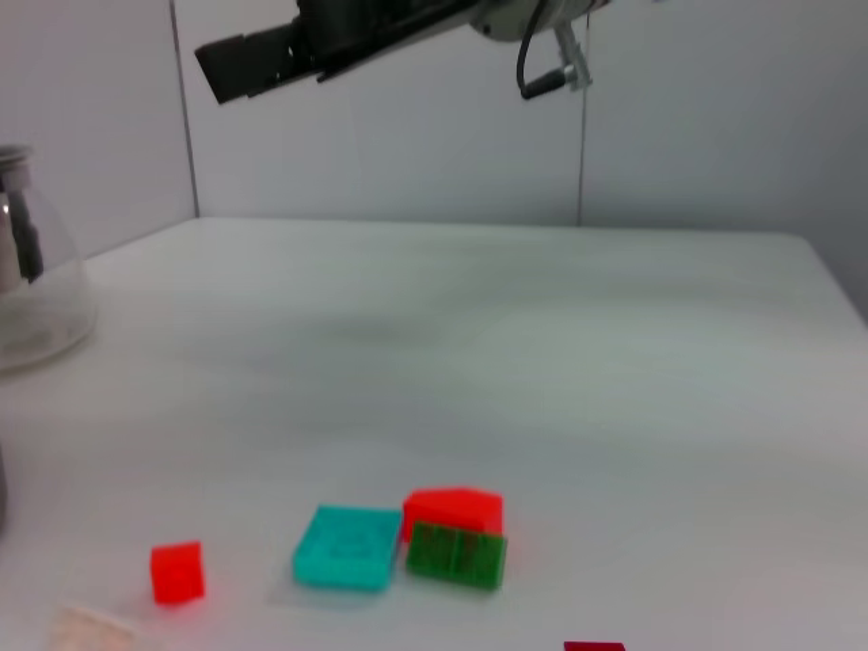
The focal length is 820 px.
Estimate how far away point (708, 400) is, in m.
0.406
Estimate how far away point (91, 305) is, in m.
0.506
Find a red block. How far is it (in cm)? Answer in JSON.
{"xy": [176, 566], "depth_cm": 26.6}
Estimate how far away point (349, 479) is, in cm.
34.2
